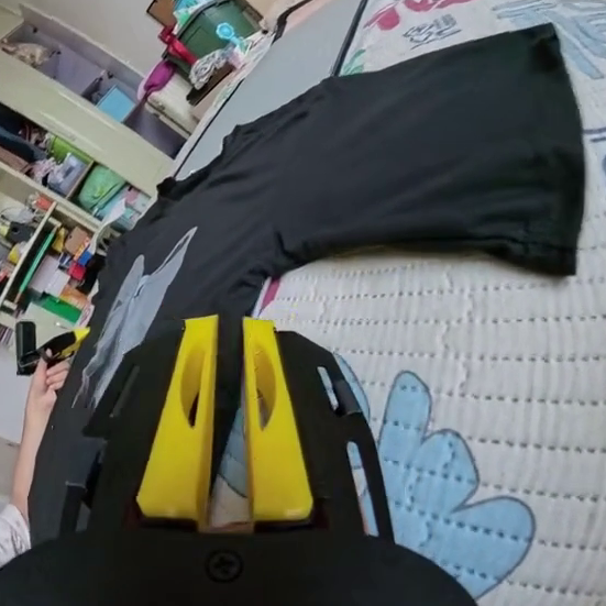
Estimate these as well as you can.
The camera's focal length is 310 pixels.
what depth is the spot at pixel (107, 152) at Approximately 2.54 metres.
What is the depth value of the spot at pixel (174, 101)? Approximately 2.25 metres.
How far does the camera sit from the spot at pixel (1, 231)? Approximately 2.13 metres.
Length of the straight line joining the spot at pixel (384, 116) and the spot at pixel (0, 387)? Approximately 4.03 metres.
